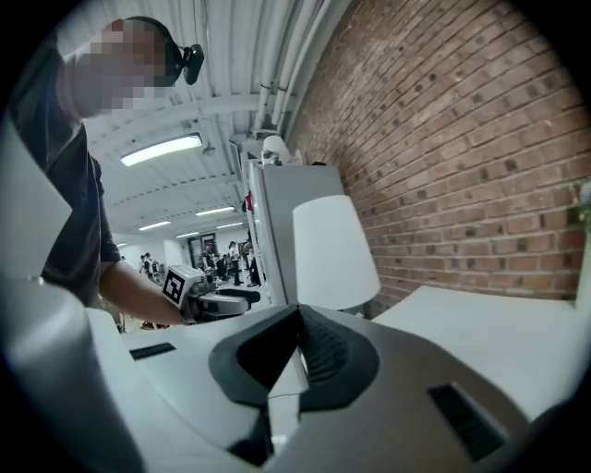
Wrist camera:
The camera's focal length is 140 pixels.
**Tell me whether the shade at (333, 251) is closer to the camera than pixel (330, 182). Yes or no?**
Yes.

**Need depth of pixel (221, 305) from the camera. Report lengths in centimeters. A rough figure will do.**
23 cm.

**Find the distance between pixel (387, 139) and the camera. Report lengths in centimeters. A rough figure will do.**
54 cm.

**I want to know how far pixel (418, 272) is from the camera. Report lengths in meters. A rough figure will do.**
0.53 m.

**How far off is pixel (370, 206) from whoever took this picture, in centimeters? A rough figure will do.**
76 cm.

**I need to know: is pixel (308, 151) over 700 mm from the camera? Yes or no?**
Yes.

